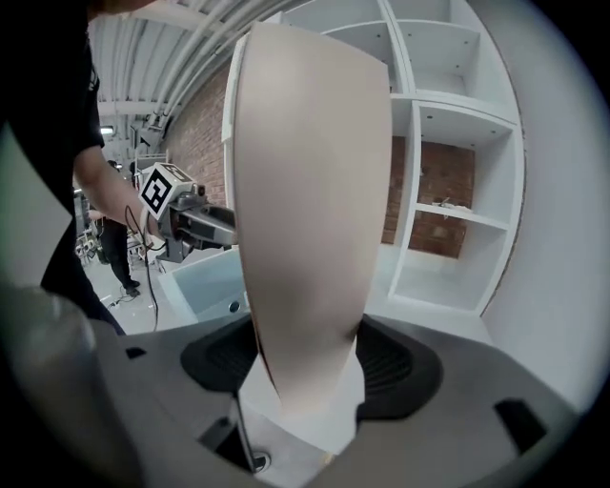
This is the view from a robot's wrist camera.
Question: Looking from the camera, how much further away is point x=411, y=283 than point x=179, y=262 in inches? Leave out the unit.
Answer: 7.7

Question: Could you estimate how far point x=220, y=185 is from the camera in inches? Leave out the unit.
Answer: 44.5

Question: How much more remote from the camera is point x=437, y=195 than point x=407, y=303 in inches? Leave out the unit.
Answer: 4.4

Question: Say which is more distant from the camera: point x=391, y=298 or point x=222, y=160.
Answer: point x=222, y=160

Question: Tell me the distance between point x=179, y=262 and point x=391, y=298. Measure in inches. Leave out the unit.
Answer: 19.7

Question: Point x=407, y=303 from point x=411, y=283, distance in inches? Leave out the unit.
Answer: 3.8

